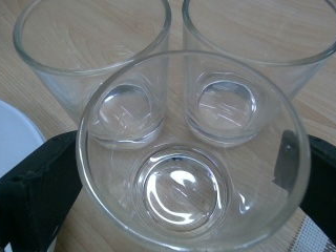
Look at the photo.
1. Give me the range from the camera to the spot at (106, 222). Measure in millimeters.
~137 mm.
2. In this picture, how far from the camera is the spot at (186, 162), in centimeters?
~15.7 cm.
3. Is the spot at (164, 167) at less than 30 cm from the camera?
Yes.
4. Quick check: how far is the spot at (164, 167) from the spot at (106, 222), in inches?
~2.0 in.
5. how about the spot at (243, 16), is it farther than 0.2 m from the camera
Yes.
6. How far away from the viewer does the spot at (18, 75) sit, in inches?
~7.9 in.
